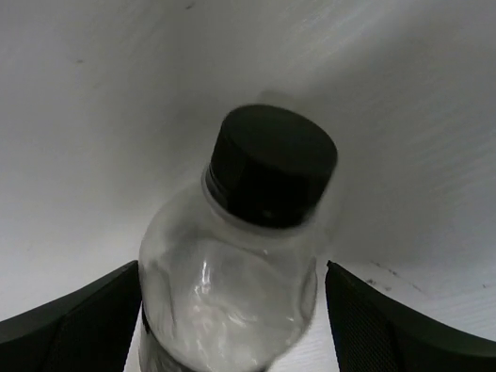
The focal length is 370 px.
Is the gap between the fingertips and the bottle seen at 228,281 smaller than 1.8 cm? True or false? False
